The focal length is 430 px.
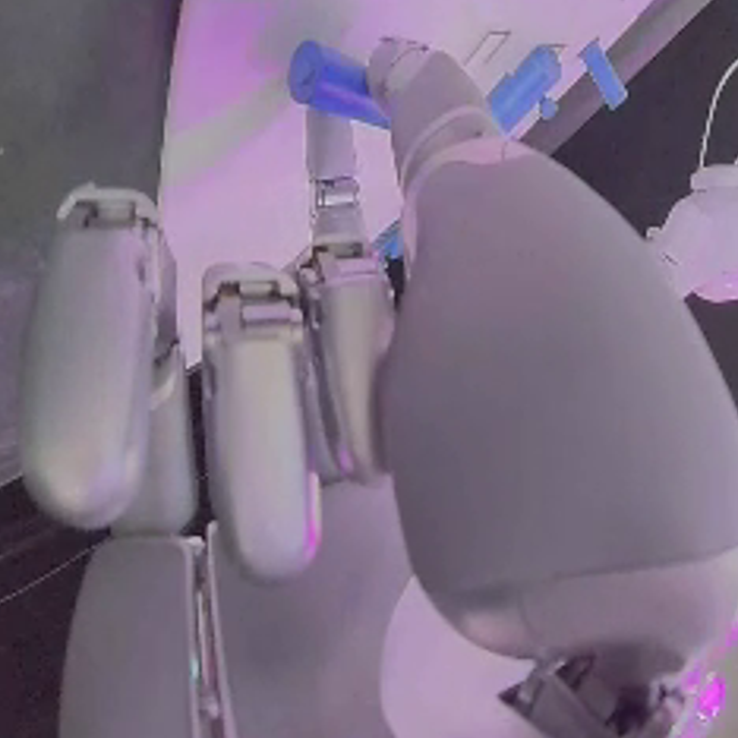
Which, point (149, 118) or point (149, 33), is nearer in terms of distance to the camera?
point (149, 33)

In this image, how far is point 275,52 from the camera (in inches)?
3.94

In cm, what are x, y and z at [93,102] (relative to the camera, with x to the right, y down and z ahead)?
(-6.9, -4.6, 8.2)

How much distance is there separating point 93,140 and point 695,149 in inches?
35.64

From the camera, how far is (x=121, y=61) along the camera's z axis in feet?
0.252

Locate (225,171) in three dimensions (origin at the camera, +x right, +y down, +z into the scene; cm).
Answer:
(-5.2, -5.3, 13.9)

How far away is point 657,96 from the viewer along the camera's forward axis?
601mm

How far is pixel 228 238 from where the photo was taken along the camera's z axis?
18.9 cm

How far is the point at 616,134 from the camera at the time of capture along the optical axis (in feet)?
2.276

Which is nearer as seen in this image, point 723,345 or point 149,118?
point 149,118

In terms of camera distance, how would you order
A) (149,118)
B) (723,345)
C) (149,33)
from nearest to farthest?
(149,33), (149,118), (723,345)

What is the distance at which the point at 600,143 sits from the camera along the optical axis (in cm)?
72.2

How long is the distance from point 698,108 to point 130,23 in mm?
874

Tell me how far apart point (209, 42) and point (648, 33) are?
0.522m

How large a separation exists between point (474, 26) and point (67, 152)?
0.491 ft

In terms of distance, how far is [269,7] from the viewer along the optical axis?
83mm

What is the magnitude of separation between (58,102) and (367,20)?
8.8 cm

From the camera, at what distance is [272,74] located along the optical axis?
0.108 m

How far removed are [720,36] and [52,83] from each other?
0.879m

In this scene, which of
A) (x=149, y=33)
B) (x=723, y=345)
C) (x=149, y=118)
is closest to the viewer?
(x=149, y=33)

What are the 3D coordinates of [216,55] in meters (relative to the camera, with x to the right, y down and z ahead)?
(-0.040, -0.059, 0.088)

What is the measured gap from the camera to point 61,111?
77 millimetres
